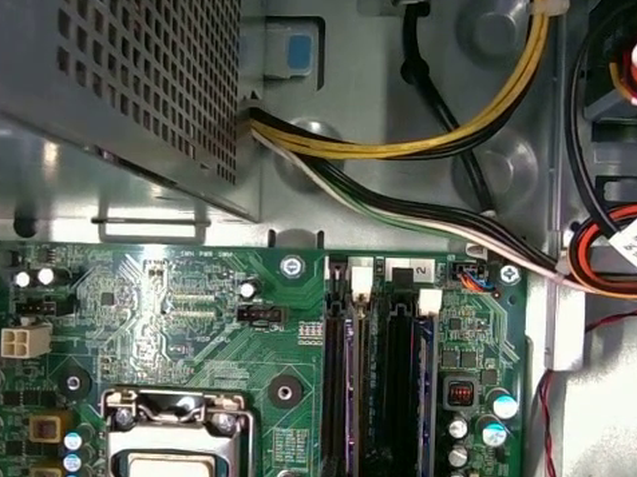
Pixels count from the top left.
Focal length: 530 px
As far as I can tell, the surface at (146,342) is 7.2 inches from the camera.
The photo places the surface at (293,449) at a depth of 7.0 inches.
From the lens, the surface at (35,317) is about 7.3 inches away.
